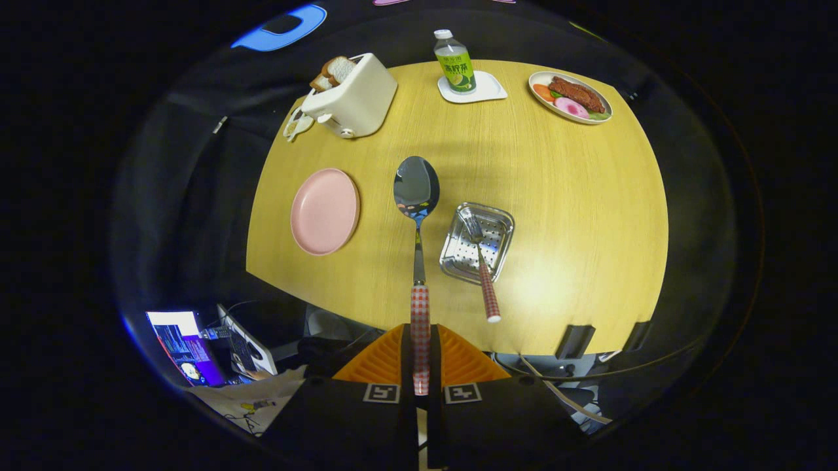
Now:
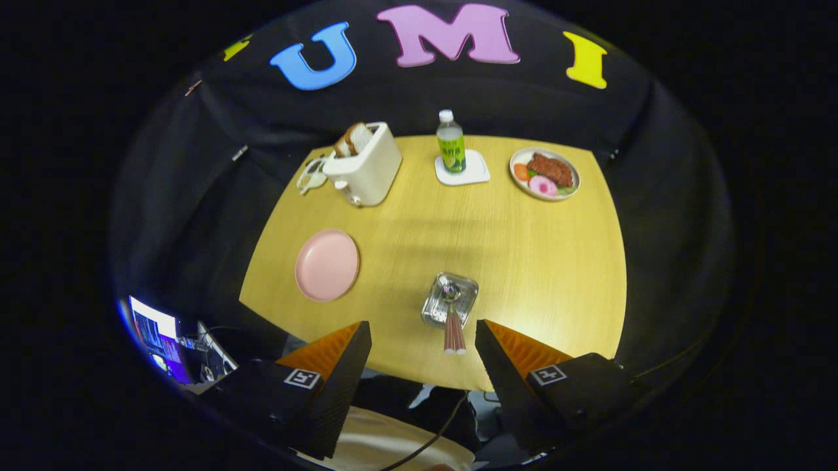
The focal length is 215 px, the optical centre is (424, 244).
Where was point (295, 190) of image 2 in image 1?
[283, 140]
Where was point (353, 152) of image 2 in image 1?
[335, 83]
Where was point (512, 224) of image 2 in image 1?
[541, 144]
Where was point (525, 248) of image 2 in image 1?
[561, 174]
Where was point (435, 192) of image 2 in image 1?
[442, 112]
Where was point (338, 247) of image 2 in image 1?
[333, 188]
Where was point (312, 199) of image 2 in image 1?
[301, 144]
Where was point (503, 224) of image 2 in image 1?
[531, 144]
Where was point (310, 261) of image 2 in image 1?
[306, 210]
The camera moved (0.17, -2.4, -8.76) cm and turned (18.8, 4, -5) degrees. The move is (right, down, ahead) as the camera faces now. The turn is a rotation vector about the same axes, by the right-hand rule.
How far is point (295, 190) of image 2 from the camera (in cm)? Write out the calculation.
Match in image 1: (283, 140)
Lens distortion: too large to triangulate
Depth by eye ≈ 71.4 cm
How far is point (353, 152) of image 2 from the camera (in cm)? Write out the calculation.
Match in image 1: (335, 83)
Lens distortion: too large to triangulate
Depth by eye ≈ 45.9 cm
